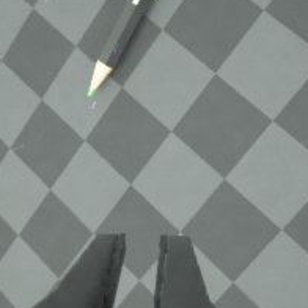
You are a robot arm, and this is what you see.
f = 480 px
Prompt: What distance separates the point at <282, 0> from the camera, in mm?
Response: 229 mm

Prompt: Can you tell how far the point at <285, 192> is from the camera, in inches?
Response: 9.1 in

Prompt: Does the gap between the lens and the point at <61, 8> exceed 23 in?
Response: no

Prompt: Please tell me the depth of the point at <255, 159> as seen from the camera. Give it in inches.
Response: 9.3 in

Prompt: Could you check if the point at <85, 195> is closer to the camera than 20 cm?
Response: no

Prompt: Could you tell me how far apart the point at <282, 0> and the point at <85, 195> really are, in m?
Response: 0.148 m

